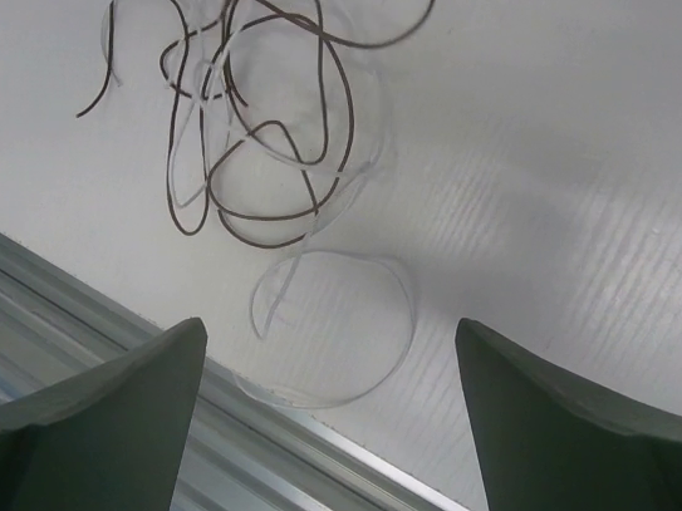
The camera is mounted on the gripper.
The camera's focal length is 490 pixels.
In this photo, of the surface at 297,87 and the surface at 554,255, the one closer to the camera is the surface at 554,255.
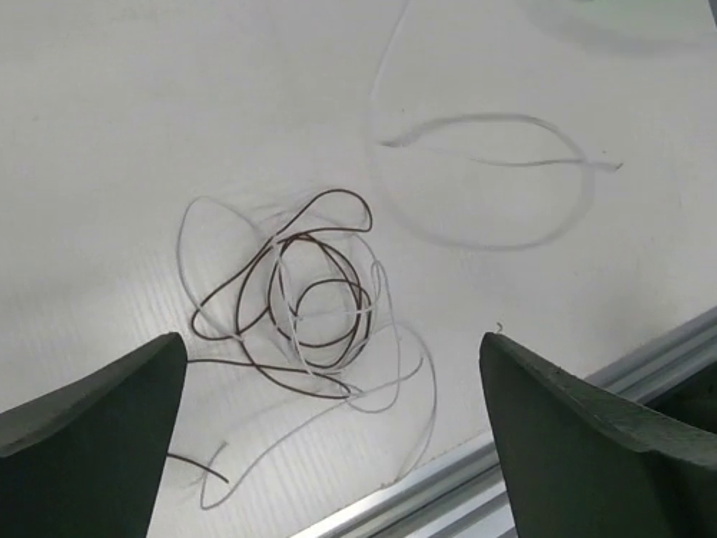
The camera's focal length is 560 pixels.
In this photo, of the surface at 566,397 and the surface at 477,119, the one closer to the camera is the surface at 566,397.
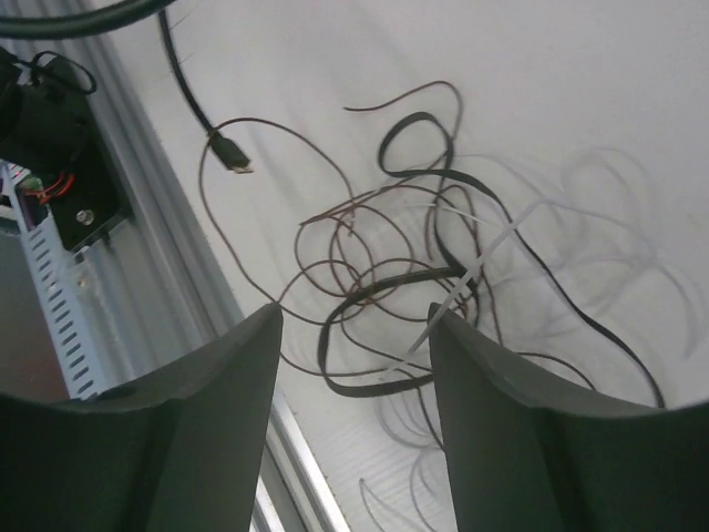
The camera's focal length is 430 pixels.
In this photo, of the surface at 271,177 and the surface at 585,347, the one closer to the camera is the surface at 585,347.
